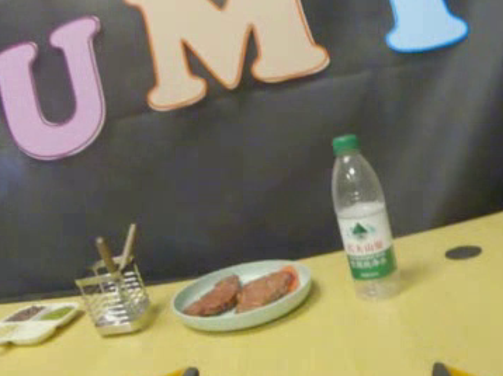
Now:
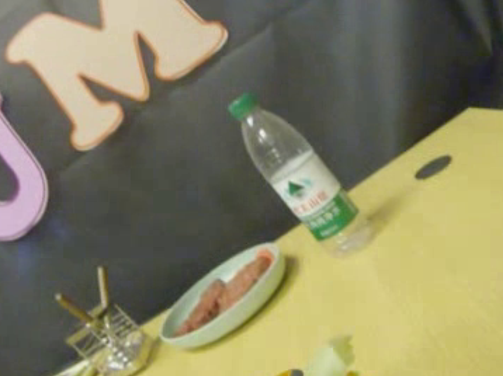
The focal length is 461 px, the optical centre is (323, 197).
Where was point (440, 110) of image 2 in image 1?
[480, 204]
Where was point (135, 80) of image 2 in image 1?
[230, 67]
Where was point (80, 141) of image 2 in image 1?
[156, 100]
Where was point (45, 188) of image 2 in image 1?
[98, 127]
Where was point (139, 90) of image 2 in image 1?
[230, 78]
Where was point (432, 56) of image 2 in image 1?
[493, 154]
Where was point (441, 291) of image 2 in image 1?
[452, 351]
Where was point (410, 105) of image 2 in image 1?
[457, 190]
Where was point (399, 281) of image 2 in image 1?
[415, 333]
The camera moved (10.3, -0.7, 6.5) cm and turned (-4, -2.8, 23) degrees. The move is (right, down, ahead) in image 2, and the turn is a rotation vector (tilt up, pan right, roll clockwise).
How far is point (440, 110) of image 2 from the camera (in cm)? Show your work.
Match in image 1: (480, 204)
Lens distortion: too large to triangulate
Depth by eye ≈ 80.8 cm
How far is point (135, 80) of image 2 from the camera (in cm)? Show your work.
Match in image 1: (230, 67)
Lens distortion: too large to triangulate
Depth by eye ≈ 79.1 cm
